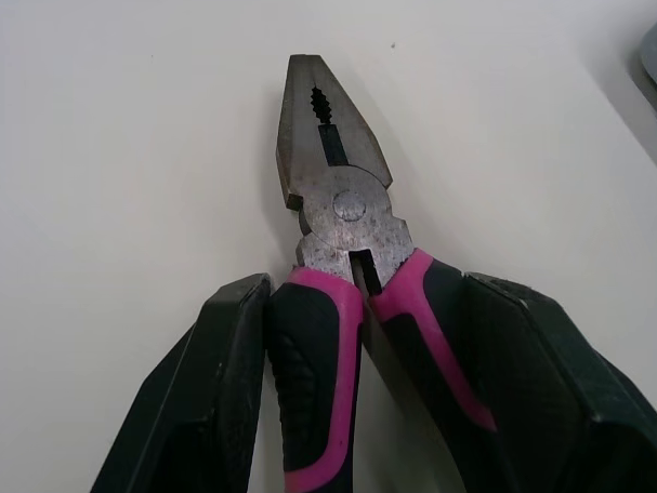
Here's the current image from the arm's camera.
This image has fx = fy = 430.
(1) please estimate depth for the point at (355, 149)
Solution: 9.7 cm.
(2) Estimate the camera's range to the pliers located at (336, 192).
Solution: 9.3 cm.
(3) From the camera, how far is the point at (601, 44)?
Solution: 13.8 cm.
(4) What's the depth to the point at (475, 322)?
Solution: 8.2 cm.
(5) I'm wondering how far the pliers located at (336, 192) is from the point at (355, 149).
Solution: 1.2 cm.
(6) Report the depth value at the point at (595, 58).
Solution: 13.6 cm.
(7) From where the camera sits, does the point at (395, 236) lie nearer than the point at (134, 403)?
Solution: No.
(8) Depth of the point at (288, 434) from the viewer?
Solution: 7.6 cm.
